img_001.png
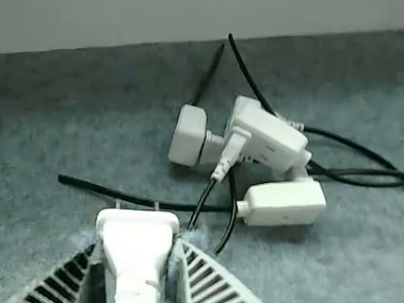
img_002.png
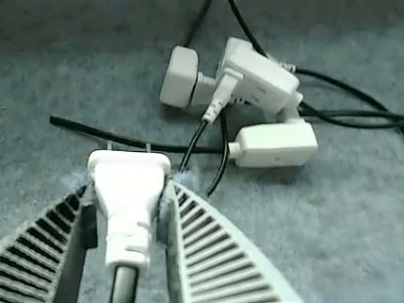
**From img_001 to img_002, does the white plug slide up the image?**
Yes

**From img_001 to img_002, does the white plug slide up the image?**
Yes

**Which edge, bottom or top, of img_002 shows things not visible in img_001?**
Bottom

